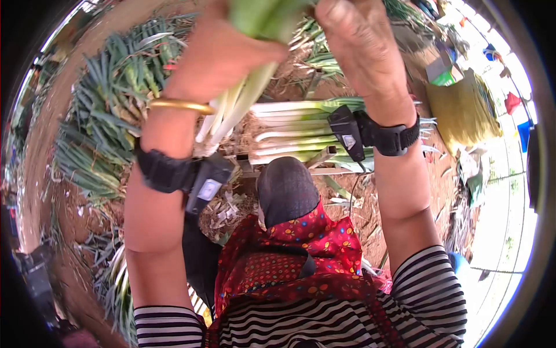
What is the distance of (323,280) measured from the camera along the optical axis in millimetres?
226

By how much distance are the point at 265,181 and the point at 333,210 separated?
601 millimetres

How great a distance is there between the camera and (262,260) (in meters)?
0.372

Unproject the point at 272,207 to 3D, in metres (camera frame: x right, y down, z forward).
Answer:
(0.004, 0.090, 0.415)

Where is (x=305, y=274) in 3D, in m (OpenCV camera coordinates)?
(0.069, 0.211, 0.307)

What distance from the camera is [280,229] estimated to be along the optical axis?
0.418 meters

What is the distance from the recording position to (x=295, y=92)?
0.980 metres

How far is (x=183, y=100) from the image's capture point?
12.2cm

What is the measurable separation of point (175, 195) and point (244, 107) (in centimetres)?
13.9

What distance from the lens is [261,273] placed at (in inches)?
12.92

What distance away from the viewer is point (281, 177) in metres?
0.393

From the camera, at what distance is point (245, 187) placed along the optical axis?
86.4 centimetres

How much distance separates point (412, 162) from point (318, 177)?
73.7cm

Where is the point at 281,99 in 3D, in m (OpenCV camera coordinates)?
(0.062, -0.421, 1.008)

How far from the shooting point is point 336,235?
37.3 cm
